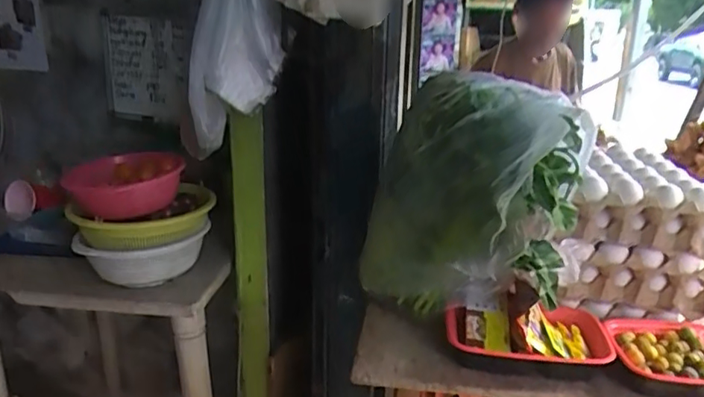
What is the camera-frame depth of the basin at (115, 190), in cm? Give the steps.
Edge pixels: (60, 185), (185, 167)
Real size parallel to the image plane ≈ 26.5 cm
Size in pixels = √((185 − 60)² + (185 − 167)²) = 126 px
Focal length ≈ 570 px
Depth = focal length × real size ÷ size in pixels = 570 × 26.5 ÷ 126 = 119.9 cm
